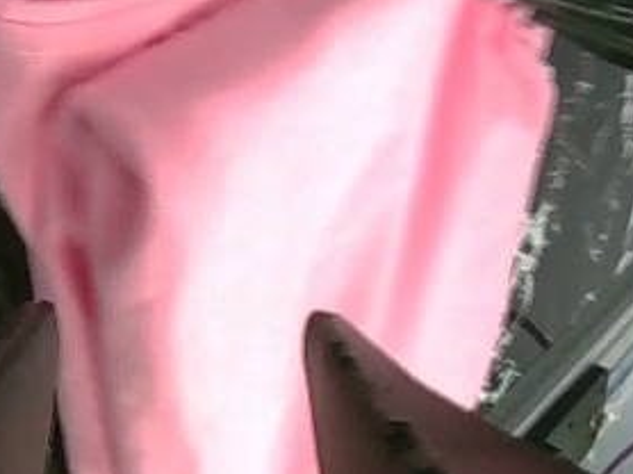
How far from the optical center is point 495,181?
305 mm

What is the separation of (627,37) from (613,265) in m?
0.278

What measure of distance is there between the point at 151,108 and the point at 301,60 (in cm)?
3.9

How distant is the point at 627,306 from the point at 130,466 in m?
0.466

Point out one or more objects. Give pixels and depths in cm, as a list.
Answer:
- pink t-shirt [258, 144]: 18.4 cm

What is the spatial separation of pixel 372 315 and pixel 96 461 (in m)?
0.090

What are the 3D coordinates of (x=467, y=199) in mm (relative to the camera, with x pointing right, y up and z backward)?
(47, 12, -292)

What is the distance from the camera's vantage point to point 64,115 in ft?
0.541

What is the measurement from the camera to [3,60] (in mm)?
158

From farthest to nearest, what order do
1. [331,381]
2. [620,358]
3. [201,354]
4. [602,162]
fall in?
[620,358] → [602,162] → [201,354] → [331,381]

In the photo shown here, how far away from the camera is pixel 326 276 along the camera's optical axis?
227 mm

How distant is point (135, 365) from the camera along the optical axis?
181 millimetres

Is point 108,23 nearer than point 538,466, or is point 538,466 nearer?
point 538,466

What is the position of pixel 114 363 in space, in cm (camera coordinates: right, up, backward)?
(-4.2, -2.6, -18.2)

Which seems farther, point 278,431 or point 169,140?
point 278,431

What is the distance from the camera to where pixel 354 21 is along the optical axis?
0.202 meters

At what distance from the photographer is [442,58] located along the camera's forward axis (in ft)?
0.800

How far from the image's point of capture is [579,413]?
1.877 ft
